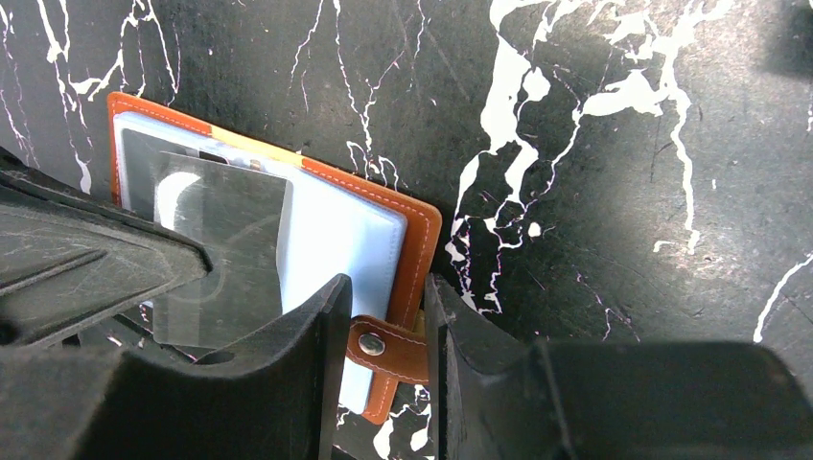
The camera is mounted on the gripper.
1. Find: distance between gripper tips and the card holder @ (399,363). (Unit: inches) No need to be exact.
1 in
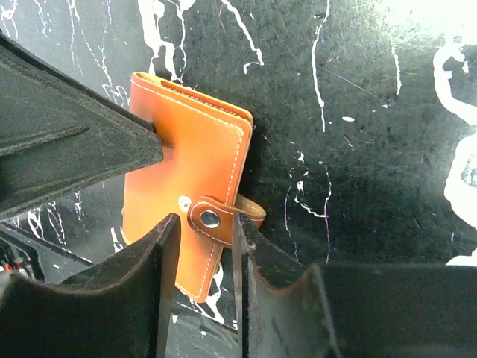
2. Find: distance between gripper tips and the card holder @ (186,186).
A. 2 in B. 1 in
B. 1 in
